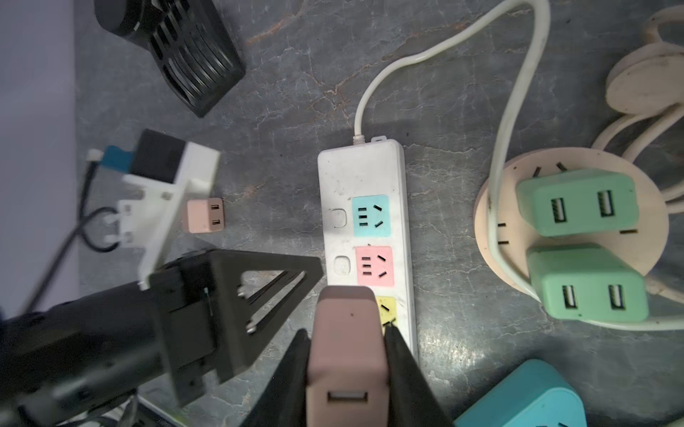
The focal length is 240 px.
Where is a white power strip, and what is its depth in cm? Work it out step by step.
Position in the image: (362, 175)
Opposite edges: (325, 252), (409, 246)
Apparent size = √((409 − 325)² + (252 − 246)²) = 84 px
Actual size ≈ 7.8 cm
Distance = focal length × actual size / apparent size = 240 × 7.8 / 84 = 22.3 cm
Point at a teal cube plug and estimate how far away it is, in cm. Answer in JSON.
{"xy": [587, 286], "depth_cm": 12.5}
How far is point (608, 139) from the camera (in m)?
0.18
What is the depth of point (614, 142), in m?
0.18
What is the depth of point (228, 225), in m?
0.31
